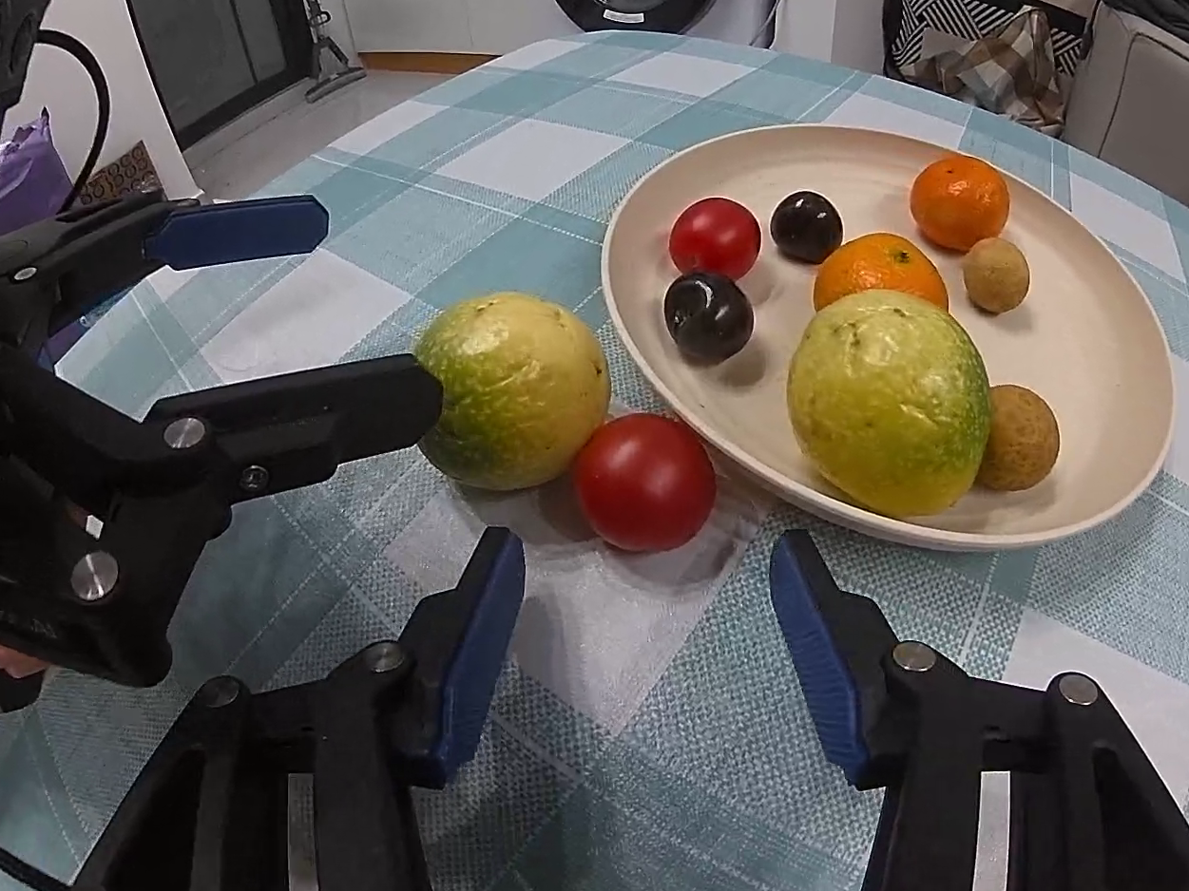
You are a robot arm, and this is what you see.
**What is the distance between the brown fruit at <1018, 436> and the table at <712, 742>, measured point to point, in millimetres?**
101 mm

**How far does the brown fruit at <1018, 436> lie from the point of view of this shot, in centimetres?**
12.2 cm

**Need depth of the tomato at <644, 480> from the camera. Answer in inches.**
4.8 in

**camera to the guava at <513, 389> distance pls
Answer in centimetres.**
12.0 cm

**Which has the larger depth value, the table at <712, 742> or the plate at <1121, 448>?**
the plate

